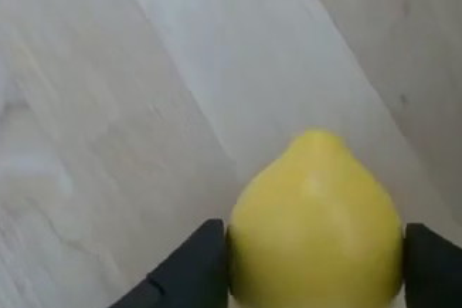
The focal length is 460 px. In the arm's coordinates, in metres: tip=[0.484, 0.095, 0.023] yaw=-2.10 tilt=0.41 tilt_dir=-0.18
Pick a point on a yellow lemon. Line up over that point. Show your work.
Yellow lemon: pixel (318, 257)
Where the gripper would land: (328, 249)
Gap right in the image ≈ -0.001 m
Gap up in the image ≈ 0.001 m
Image right, in the arm's axes = (cos(yaw), sin(yaw)) = (cos(-2.10), sin(-2.10)) = (-0.505, -0.863)
Image up, in the arm's axes = (-sin(yaw), cos(yaw)) = (0.863, -0.505)
Move = gap right × image right + gap up × image up = -0.001 × (-0.505, -0.863) + 0.001 × (0.863, -0.505) = (0.001, 0.000) m
Target = tip + move = (0.484, 0.095) + (0.001, 0.000) = (0.485, 0.095) m
Length of the move = √(0.001² + 0.000²) = 0.001 m
Lined up before the move (within 0.02 m)? 0.001 < 0.02, so yes
